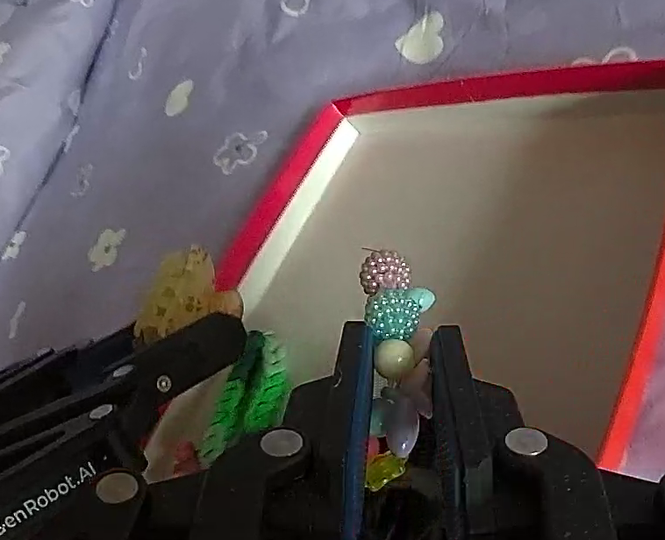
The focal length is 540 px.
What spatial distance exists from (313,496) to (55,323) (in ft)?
1.30

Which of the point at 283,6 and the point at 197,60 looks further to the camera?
the point at 197,60

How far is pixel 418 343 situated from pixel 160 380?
0.272 ft

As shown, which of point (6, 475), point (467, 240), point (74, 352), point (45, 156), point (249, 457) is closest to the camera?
point (249, 457)

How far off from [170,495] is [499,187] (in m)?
0.19

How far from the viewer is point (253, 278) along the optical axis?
0.953 ft

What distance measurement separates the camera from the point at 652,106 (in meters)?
0.18

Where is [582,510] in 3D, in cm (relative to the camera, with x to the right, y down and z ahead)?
(3.1, 3.3, 6.0)

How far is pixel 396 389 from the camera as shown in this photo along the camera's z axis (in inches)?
5.01

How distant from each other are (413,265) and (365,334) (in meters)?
0.12

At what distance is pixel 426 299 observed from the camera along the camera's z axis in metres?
0.14

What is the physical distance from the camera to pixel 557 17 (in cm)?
24.7

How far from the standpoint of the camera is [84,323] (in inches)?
14.74

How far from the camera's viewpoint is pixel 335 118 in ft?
1.02

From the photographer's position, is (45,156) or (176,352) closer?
(176,352)

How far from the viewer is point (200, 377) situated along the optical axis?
17.6 cm

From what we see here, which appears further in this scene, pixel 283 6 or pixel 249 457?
pixel 283 6

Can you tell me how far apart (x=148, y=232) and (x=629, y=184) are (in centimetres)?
32.0

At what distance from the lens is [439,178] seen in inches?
9.90

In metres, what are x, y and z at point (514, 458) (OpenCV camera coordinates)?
(0.026, 0.029, 0.074)

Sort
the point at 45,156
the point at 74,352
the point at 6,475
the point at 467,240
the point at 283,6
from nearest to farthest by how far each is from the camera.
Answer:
1. the point at 6,475
2. the point at 74,352
3. the point at 467,240
4. the point at 283,6
5. the point at 45,156

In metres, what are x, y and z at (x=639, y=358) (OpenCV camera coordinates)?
(0.079, 0.025, 0.124)

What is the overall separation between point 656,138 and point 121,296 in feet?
1.11
